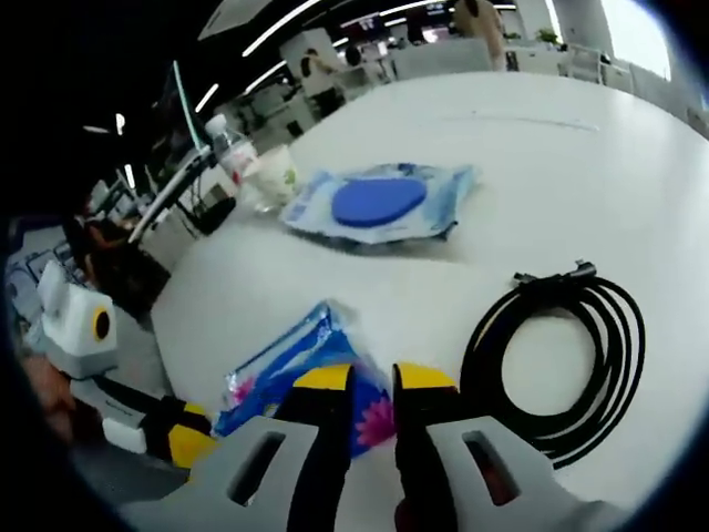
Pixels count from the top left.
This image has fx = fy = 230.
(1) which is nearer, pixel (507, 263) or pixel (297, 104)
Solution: pixel (507, 263)
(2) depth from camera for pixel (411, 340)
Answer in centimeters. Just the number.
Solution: 13.9
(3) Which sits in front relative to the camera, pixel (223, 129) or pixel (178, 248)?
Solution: pixel (223, 129)
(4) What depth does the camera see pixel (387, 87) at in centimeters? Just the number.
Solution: 79.6
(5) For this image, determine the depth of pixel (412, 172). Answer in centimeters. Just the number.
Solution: 24.5
